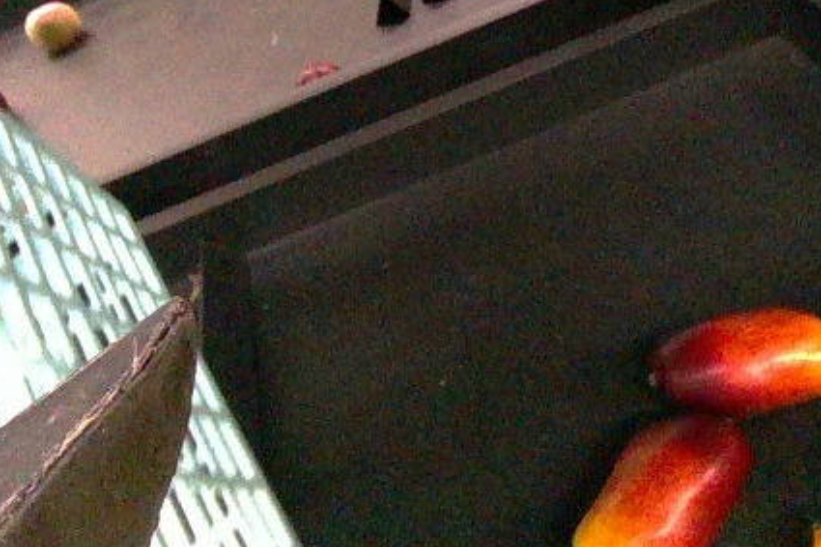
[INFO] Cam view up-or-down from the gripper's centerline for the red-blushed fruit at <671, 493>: Down
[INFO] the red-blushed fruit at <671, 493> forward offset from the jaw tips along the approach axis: 8.0 inches
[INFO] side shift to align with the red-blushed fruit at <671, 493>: Right 4.4 inches
